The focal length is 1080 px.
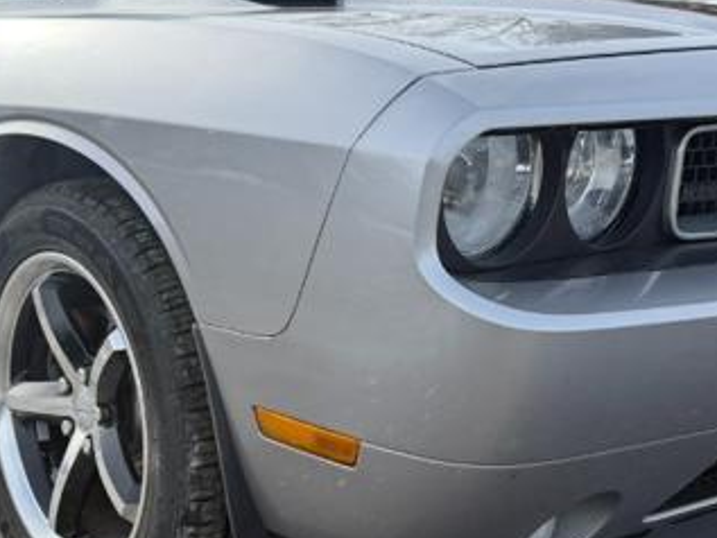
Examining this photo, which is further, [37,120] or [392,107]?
[37,120]

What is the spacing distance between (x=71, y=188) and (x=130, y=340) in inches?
11.5

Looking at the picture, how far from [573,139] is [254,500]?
0.66 m

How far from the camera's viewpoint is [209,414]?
5.01ft

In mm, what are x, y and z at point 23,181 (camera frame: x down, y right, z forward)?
(-162, -624, 1958)

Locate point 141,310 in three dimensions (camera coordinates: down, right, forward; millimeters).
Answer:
(62, -319, 1563)

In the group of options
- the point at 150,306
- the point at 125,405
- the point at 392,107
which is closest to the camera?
the point at 392,107

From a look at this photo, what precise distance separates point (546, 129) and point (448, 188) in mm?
138

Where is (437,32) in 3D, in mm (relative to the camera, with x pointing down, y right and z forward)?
(-334, 111, 1527)

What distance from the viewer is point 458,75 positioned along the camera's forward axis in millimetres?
1311

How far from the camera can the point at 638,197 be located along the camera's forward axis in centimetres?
145

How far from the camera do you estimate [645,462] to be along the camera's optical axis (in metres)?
1.40

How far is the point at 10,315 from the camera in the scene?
192 cm

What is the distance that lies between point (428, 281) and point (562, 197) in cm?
25

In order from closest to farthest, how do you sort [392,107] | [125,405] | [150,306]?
[392,107], [150,306], [125,405]

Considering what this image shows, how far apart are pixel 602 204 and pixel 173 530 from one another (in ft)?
2.52

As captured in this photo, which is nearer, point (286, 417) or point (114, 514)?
point (286, 417)

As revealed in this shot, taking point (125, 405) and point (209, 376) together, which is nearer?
point (209, 376)

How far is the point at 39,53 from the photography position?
1.81m

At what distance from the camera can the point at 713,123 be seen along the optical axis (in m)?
1.46

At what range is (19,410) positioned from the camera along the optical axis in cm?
195

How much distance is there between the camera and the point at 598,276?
1.39 metres

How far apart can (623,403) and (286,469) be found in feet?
1.45
